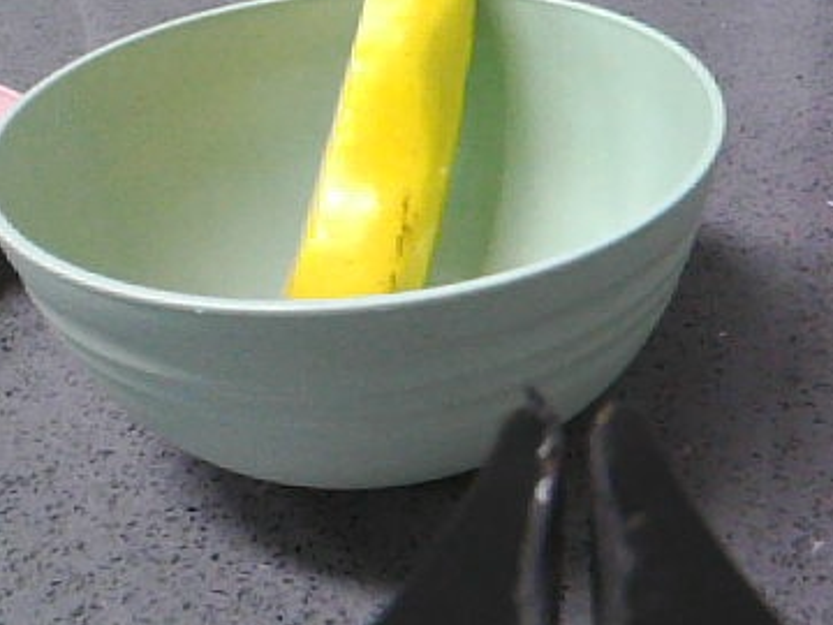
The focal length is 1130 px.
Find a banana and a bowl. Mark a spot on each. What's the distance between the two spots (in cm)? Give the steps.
Banana: at (371, 234), depth ≈ 33.4 cm
Bowl: at (149, 172), depth ≈ 35.9 cm
Difference across the image ≈ 7.6 cm
Depth difference = 35.9 - 33.4 = 2.5 cm
Total distance = √(difference across the image² + depth difference²) = √(7.6² + 2.5²) = 8.0 cm
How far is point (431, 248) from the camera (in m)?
0.351
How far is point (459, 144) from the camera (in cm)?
40.3
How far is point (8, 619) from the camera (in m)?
0.277
